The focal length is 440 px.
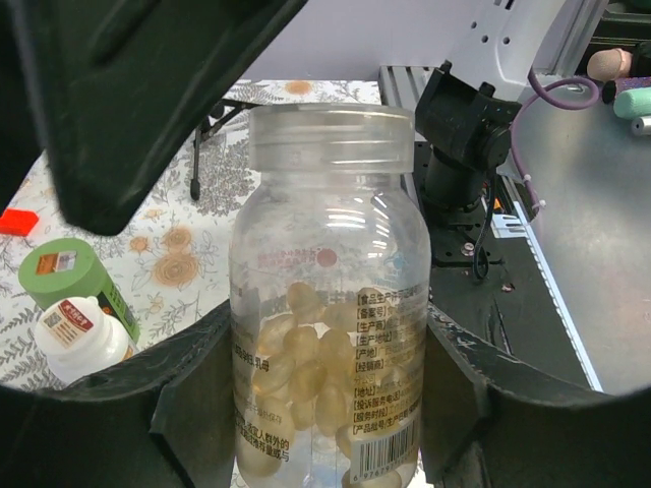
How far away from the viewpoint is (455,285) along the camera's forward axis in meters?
0.426

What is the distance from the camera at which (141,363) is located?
0.282 ft

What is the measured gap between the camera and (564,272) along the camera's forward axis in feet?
1.444

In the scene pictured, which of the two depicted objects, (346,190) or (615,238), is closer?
(346,190)

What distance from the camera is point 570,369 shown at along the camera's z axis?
14.47 inches

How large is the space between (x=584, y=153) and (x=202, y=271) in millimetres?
509

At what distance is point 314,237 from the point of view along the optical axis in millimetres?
91

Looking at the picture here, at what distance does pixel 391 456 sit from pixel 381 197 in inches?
2.38

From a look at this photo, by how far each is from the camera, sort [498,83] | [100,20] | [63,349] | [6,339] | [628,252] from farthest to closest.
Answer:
[628,252]
[6,339]
[498,83]
[63,349]
[100,20]

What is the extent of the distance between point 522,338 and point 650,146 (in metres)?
0.398

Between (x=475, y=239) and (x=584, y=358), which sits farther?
(x=475, y=239)

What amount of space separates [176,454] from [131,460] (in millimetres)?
16

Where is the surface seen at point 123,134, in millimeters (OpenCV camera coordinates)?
(-41, -22, 90)

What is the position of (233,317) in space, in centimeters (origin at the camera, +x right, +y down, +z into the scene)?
(-2.2, 1.8, 10.7)

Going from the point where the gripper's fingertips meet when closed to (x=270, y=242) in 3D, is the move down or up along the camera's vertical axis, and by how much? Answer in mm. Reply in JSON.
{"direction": "up", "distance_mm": 21}

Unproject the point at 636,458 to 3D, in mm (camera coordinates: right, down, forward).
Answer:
(30, 20, 40)

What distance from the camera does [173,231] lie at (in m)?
0.473

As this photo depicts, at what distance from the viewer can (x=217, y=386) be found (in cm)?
10.2

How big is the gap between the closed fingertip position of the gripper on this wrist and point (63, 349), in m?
0.201

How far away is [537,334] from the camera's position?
389mm

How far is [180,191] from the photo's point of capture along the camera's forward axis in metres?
0.513

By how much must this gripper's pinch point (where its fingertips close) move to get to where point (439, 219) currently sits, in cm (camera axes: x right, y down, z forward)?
(12.3, -4.7, 32.1)

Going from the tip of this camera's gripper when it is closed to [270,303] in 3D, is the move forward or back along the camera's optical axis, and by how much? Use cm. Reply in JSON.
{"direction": "back", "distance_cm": 5.4}

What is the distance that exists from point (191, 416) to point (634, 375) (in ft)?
1.356

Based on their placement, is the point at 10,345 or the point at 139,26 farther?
the point at 10,345

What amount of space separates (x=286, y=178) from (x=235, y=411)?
6.3 centimetres

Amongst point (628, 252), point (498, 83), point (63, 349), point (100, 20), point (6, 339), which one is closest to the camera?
point (100, 20)
